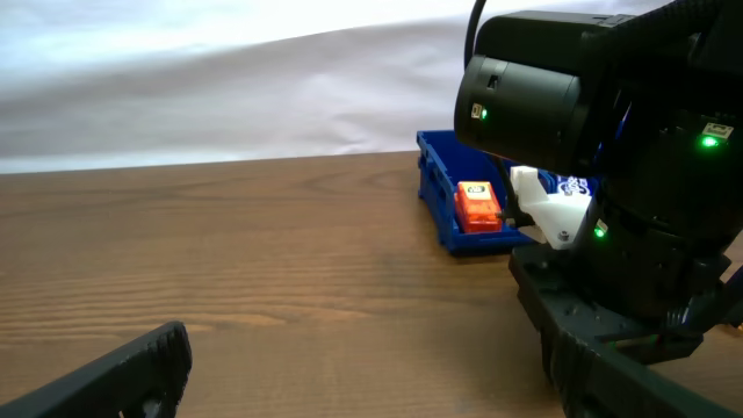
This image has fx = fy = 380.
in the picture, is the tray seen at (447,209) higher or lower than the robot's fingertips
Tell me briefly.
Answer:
The tray seen at (447,209) is higher in the picture.
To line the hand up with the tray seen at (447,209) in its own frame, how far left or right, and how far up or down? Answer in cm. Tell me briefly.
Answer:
Move the gripper 6.7 centimetres right and 9.5 centimetres down.
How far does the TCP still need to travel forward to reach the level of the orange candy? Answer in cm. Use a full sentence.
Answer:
In the gripper's forward direction, the gap from the tips to the orange candy measures 28.3 centimetres.
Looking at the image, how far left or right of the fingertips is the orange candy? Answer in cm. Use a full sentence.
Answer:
To line the gripper up with the orange candy, it needs to move 9.8 centimetres right.
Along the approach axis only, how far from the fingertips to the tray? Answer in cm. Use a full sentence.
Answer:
The approach-axis offset between the TCP and the tray is 27.4 centimetres.
